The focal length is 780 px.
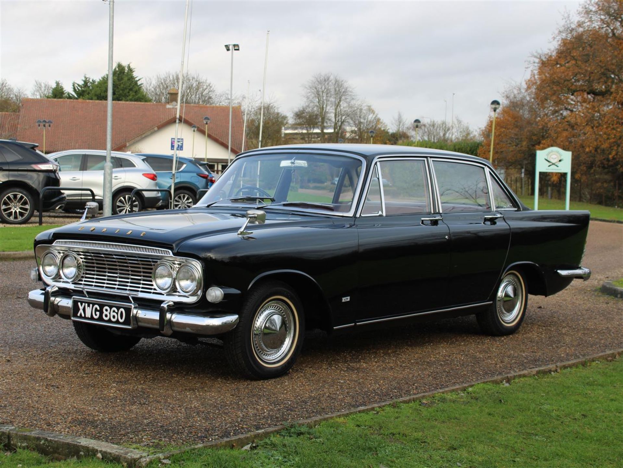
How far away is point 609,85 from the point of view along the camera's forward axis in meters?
44.5

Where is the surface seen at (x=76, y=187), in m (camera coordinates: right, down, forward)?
(-6.13, -1.22, 20.39)

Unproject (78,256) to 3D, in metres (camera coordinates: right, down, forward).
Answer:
(-1.73, 0.17, 5.82)

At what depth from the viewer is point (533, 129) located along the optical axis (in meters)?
55.3

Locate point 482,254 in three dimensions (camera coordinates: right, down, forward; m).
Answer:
(1.60, 0.19, 7.34)

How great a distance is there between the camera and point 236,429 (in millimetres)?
4574

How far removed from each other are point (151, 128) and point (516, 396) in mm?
57400

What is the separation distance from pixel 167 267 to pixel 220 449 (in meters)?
1.56

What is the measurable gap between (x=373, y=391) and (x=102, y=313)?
200 centimetres

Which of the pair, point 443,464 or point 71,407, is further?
point 71,407

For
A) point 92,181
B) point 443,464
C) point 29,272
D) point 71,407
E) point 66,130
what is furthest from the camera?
point 66,130

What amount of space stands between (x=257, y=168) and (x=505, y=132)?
60062 millimetres

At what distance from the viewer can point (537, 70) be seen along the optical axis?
162 feet

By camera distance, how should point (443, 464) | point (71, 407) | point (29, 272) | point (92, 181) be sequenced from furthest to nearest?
point (92, 181), point (29, 272), point (71, 407), point (443, 464)

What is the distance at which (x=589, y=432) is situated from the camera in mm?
4773

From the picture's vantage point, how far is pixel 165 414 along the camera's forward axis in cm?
482

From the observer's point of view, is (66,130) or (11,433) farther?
(66,130)

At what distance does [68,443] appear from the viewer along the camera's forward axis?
162 inches

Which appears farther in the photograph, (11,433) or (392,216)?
(392,216)

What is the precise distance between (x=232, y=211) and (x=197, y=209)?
0.46 metres

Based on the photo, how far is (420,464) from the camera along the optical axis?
13.4 feet

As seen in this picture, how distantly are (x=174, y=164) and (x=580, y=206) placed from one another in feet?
105

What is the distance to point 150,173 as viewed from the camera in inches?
807
